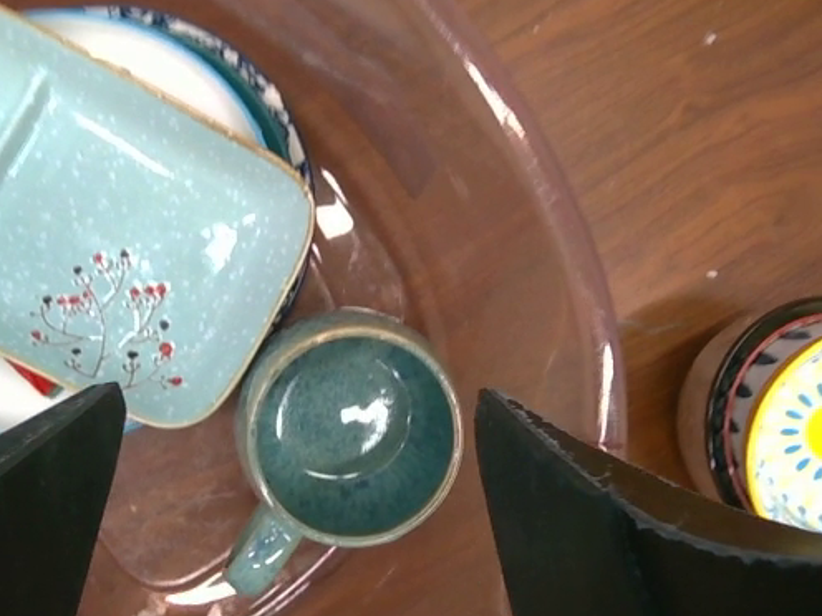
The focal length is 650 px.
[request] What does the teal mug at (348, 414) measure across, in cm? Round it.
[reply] about 9 centimeters
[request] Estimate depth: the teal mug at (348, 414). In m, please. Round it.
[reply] about 0.34 meters
